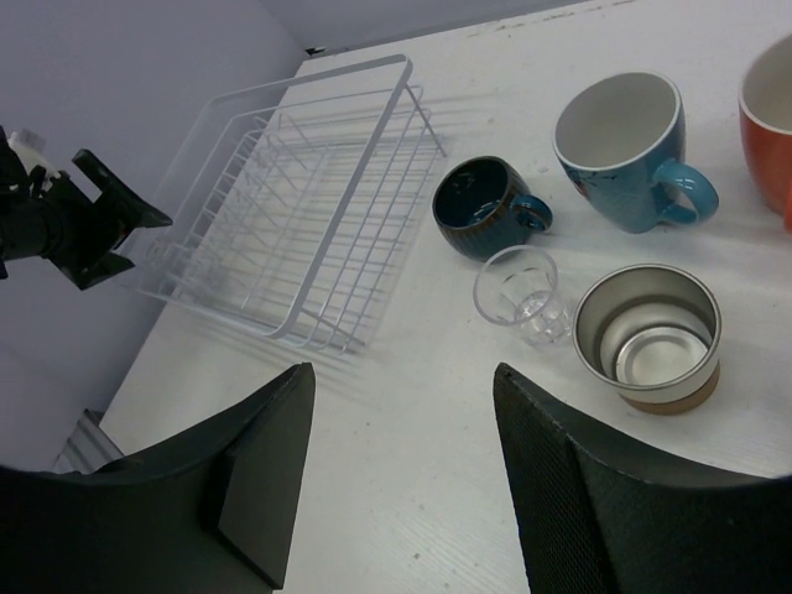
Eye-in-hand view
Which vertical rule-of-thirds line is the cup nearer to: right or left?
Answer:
right
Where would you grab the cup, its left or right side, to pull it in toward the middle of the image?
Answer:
left
